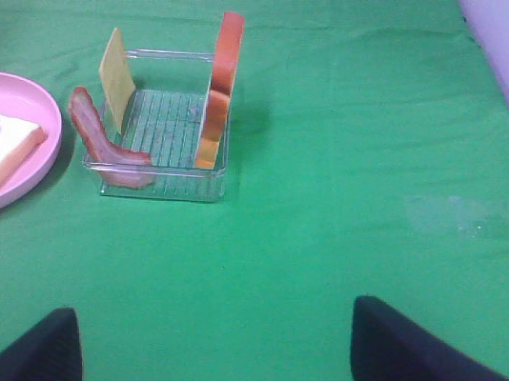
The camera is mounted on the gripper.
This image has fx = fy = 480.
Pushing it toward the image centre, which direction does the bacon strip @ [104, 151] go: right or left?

right

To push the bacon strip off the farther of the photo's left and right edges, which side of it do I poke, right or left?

left

